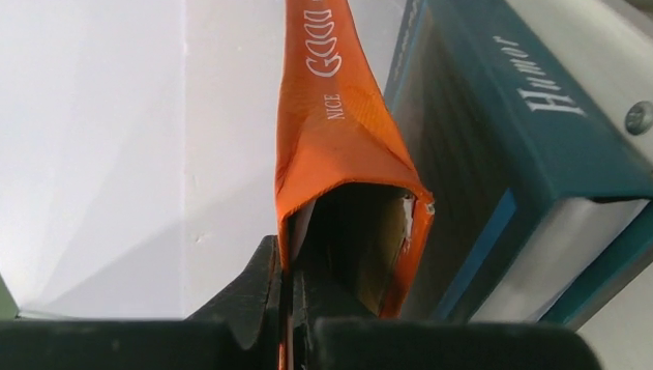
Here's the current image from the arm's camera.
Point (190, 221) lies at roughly sixty-five centimetres from the camera.
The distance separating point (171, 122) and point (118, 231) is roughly twenty-five centimetres.
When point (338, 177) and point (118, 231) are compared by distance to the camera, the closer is point (338, 177).
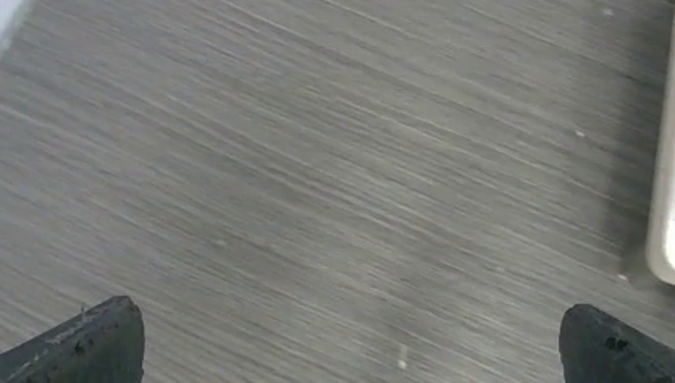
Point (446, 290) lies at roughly thirty-three centimetres from the camera.
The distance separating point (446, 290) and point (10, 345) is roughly twenty centimetres.
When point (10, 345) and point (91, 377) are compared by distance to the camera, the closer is point (91, 377).
